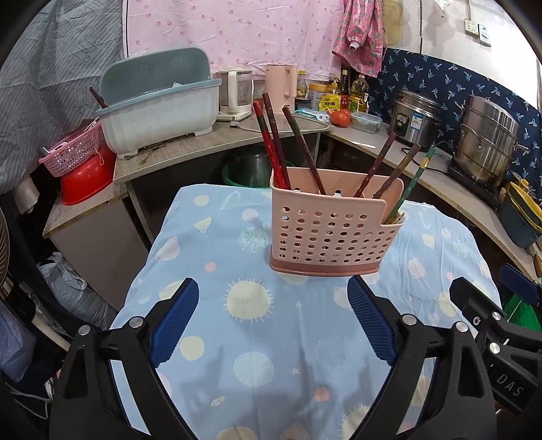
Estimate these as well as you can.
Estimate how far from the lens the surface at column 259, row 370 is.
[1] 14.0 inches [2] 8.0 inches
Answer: [2]
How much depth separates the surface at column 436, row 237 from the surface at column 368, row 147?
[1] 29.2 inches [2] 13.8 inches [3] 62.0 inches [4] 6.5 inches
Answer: [2]
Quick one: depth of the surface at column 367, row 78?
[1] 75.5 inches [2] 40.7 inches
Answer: [2]
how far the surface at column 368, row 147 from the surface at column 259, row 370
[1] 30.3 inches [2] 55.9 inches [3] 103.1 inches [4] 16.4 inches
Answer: [1]
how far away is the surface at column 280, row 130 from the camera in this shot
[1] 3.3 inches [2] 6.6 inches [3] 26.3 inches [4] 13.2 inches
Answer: [3]
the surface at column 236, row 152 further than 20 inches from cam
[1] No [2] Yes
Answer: [2]
